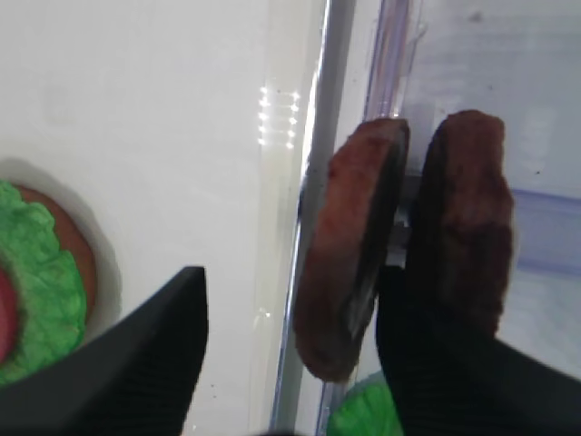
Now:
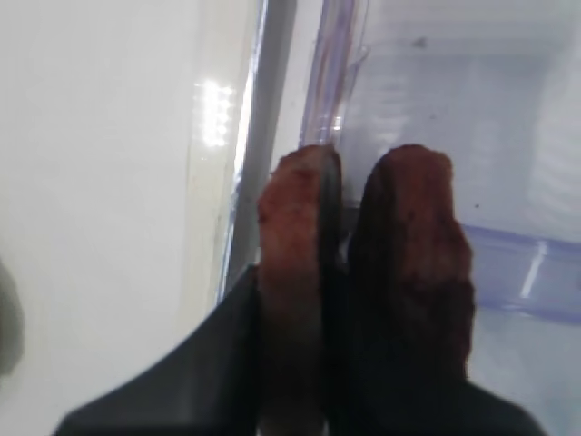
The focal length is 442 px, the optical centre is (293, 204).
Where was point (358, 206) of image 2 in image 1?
[419, 174]
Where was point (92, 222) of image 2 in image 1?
[179, 191]
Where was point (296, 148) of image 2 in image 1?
[362, 121]
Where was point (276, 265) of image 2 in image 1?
moved
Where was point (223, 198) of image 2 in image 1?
[292, 168]
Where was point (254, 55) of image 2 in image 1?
[321, 38]
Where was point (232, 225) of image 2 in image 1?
[300, 193]
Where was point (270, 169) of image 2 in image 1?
[335, 141]
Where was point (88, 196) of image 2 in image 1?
[176, 169]
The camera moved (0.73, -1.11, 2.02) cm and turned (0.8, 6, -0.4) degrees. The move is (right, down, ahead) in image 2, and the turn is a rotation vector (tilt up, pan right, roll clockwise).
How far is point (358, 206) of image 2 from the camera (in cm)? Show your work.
Match in image 1: (419, 174)
Lens distortion: small
Corrected for the turn = (419, 174) rotated by (-0.8, -6, 0.4) degrees = (370, 182)
Disparity in y = 182 − 206 = -24 px
Pixels from centre = 182 − 204 = -22 px
Depth = (focal length × move down − pixels from centre × move ahead) / disparity = (442 × (-1.11) − (-22) × 2.02) / (-24) = (-490.62 − (-44.44)) / (-24) = -446.18 / (-24) = 18.6 cm
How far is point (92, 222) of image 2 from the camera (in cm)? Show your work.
Match in image 1: (179, 191)
Lens distortion: small
Corrected for the turn = (179, 191) rotated by (-0.8, -6, 0.4) degrees = (128, 196)
Disparity in x = 128 − 92 = 36 px
Pixels from centre = 128 − 293 = -165 px
Depth = (focal length × move right − pixels from centre × move ahead) / disparity = (442 × 0.73 − (-165) × 2.02) / 36 = (322.66 − (-333.3)) / 36 = 655.96 / 36 = 18.2 cm
